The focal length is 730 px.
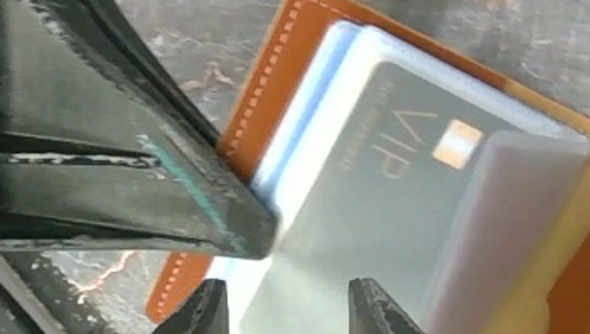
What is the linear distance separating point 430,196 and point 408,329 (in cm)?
7.1

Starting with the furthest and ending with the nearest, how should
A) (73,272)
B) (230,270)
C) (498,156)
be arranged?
(73,272) > (230,270) > (498,156)

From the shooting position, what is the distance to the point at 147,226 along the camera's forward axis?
185 millimetres

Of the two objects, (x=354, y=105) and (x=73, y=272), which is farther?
(x=73, y=272)

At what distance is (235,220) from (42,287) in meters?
0.181

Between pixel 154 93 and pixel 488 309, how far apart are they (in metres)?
0.099

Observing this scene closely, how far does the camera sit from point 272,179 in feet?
0.601

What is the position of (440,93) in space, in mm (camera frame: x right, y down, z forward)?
(34, -17, 172)

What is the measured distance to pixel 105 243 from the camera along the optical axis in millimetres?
184

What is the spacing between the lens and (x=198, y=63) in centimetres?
28.1

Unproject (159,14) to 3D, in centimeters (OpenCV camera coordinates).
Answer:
(-5.5, -6.1, 29.9)

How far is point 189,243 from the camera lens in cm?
18.5

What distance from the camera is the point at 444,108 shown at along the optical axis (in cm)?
17.2

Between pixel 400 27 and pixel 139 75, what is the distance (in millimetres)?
64

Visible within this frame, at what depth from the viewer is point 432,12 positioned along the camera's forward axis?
0.223 m

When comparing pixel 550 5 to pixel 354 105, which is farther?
pixel 550 5

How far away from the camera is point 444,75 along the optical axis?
6.74 inches

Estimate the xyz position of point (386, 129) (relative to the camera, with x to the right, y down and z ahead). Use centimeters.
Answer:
(2.2, -0.9, 17.5)

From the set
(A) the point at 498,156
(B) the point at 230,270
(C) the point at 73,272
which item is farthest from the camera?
(C) the point at 73,272

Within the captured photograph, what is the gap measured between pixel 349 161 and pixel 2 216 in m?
0.090

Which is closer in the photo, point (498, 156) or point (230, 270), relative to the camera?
point (498, 156)

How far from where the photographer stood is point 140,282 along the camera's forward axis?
0.933ft

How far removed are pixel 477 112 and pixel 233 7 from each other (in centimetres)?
13.0
